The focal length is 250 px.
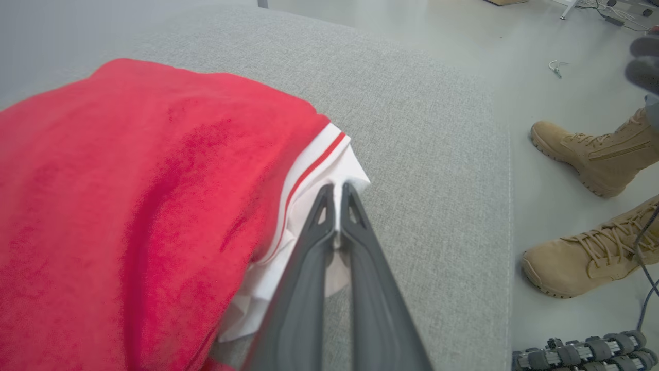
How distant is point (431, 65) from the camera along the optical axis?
1.009ft

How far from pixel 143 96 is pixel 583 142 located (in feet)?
3.021

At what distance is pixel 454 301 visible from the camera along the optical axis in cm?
14.5

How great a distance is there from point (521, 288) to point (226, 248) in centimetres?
60.3

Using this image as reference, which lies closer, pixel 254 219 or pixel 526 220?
pixel 254 219

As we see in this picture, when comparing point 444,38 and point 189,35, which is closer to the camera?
point 189,35

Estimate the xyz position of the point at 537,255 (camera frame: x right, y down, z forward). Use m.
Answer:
(0.415, 0.156, 0.485)

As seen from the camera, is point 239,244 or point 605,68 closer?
point 239,244

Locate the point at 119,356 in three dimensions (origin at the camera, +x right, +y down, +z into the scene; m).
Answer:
(-0.054, 0.046, 0.061)

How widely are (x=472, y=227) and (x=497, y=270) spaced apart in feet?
0.107

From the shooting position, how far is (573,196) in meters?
0.635

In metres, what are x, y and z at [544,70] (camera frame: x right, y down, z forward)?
(0.936, -0.462, 1.054)

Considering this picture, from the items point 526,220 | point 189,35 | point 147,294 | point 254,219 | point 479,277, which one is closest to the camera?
point 147,294

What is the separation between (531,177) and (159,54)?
84.4 centimetres

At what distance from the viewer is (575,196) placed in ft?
2.077

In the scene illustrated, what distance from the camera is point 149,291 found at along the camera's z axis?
0.229ft

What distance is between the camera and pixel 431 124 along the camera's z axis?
0.232 meters

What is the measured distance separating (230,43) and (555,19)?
2.089m

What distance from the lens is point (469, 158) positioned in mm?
217

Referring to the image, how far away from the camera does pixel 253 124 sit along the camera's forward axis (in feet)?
0.361

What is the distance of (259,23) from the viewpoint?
1.082ft

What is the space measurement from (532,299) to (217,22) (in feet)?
2.340

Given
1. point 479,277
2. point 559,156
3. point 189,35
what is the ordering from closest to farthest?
point 479,277 → point 189,35 → point 559,156
